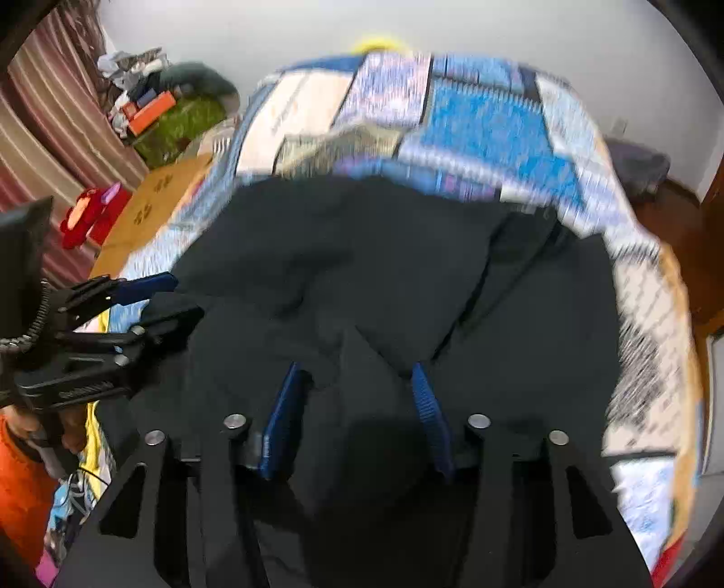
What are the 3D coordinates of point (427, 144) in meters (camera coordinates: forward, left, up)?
(0.291, -0.090, 0.186)

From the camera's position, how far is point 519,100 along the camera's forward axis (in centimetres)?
34.8

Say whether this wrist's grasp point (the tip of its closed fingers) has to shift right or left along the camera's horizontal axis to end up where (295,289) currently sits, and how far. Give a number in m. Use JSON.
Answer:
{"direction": "left", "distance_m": 0.048}

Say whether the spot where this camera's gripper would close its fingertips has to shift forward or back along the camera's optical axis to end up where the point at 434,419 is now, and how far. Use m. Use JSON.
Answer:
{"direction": "back", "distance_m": 0.051}

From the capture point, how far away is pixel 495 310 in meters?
0.184

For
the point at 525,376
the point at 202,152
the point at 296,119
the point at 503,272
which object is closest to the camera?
the point at 525,376

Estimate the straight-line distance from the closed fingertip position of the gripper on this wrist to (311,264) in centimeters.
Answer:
12.7

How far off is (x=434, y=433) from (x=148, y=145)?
71.38 inches

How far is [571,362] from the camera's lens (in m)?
0.142

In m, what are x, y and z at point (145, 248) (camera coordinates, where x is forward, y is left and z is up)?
(0.371, 0.351, 0.085)

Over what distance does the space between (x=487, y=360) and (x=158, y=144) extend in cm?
174.3

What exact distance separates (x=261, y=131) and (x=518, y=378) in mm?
546

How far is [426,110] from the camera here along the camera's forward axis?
0.384m

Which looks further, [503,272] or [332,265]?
[332,265]

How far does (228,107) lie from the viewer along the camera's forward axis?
131.8cm

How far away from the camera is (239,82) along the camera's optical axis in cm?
114.5

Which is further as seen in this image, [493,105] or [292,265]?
[493,105]

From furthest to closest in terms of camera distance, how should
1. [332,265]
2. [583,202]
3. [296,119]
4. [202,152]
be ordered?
[202,152] > [296,119] > [583,202] > [332,265]

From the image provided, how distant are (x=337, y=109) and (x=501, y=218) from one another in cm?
40.9

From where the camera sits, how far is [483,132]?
1.147 feet

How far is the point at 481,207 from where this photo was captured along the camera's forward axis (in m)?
0.227

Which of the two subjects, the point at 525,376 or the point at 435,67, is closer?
the point at 525,376

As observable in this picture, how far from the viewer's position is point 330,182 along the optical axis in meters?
0.268

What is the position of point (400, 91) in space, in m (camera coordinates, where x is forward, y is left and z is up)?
(0.405, -0.087, 0.383)

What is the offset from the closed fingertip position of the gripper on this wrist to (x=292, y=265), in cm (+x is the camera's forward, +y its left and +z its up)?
(10.6, 5.2, 6.6)

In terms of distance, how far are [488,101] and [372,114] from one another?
0.218 metres

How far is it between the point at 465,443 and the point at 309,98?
59.4 centimetres
